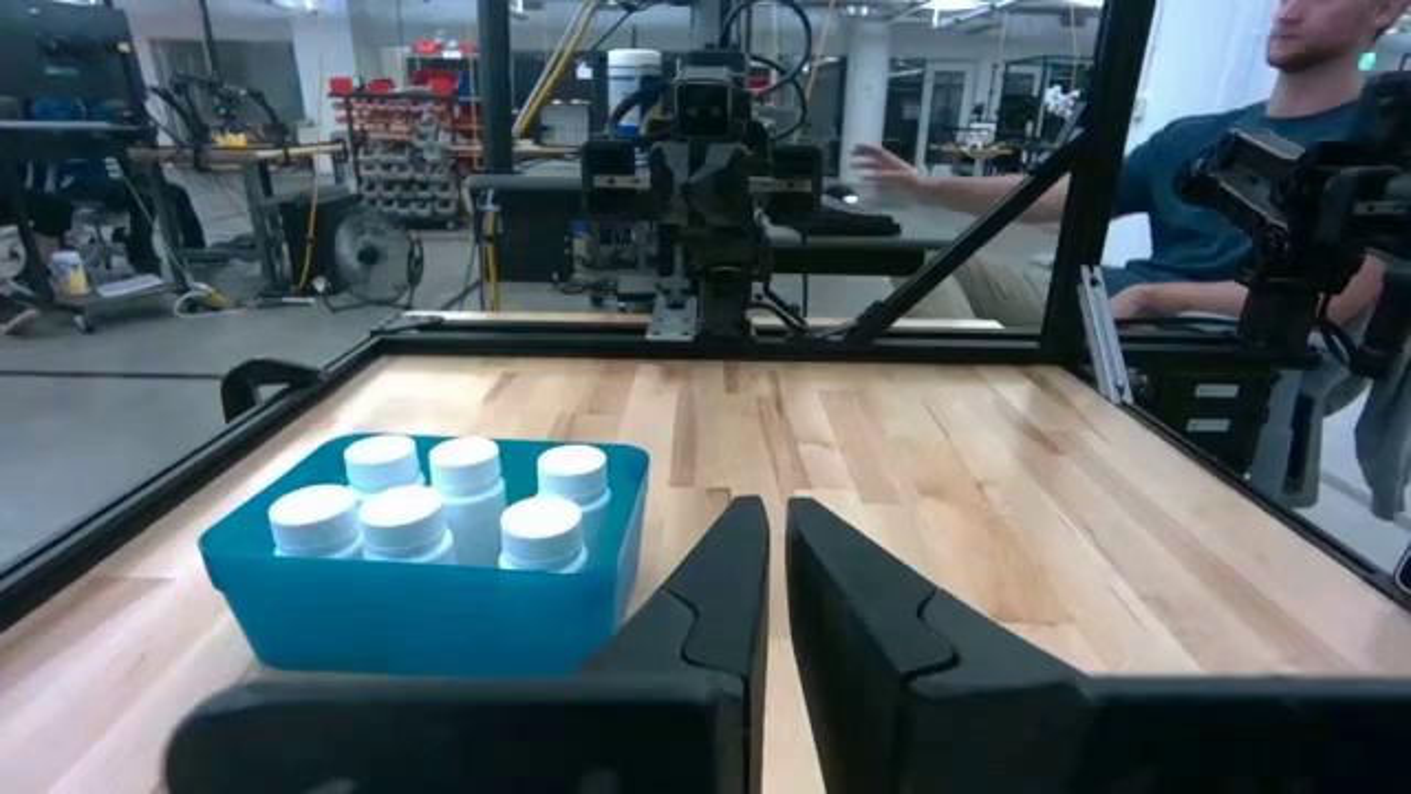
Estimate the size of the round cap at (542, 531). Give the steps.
Real span ~ 3.3 cm
Edge pixels: (501, 535), (580, 529)
Span in pixels = sqrt((580 - 501)**2 + (535 - 529)**2) = 79 px
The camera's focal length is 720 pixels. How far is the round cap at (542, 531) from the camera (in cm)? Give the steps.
Distance from the camera = focal length * real span / span in pixels = 720 * 3.3 / 79 = 30.1 cm
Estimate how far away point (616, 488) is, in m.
0.39
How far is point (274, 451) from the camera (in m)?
0.54
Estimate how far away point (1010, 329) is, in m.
0.81
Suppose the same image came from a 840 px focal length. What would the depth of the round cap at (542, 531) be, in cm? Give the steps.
Distance from the camera = focal length * real span / span in pixels = 840 * 3.3 / 79 = 35.1 cm
